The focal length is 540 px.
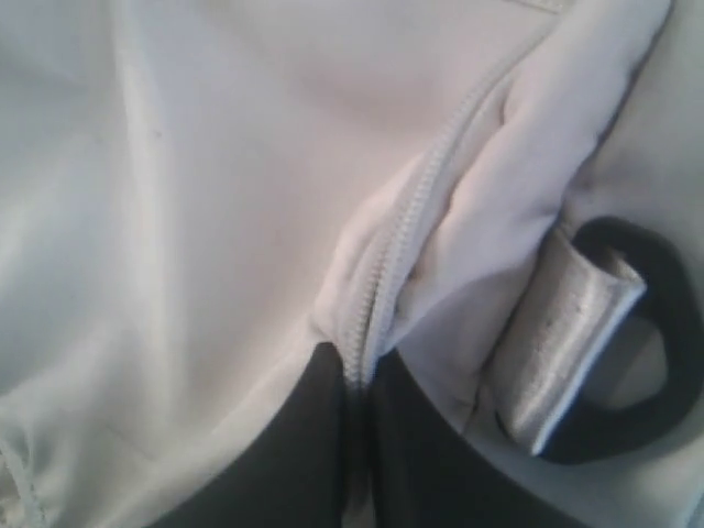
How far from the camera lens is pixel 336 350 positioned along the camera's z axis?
4.42 inches

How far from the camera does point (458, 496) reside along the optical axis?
0.214 feet

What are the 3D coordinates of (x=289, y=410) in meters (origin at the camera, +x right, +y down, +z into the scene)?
(-0.010, 0.028, 0.089)

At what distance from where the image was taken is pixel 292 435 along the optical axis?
0.08m

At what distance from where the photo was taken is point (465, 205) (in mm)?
125

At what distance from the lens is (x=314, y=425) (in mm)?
84

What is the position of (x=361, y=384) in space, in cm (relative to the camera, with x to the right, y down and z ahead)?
(0.2, 2.7, 10.1)

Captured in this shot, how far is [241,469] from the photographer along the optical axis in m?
0.07

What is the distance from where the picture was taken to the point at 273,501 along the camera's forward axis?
0.06 m

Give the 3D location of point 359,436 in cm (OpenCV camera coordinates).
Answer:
(0.2, 3.7, 10.3)

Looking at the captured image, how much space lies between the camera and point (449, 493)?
6.6 centimetres

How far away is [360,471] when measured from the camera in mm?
106
